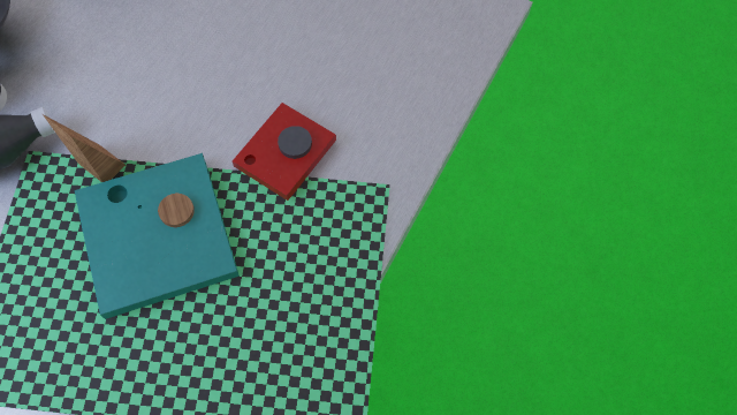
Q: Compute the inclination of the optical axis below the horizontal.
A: 65°
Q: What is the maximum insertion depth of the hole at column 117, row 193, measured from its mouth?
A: 1.4 cm
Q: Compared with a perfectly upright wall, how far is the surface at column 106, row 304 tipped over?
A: 89°
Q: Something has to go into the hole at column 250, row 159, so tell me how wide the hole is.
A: 1.2 cm
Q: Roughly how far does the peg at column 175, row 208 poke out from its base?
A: 0.7 cm
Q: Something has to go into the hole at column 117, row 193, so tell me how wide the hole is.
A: 2.1 cm
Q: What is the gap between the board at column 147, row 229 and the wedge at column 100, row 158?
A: 0.5 cm
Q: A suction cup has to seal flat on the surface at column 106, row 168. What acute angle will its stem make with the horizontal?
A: 0°
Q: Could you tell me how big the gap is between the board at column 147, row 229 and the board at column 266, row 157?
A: 2.8 cm
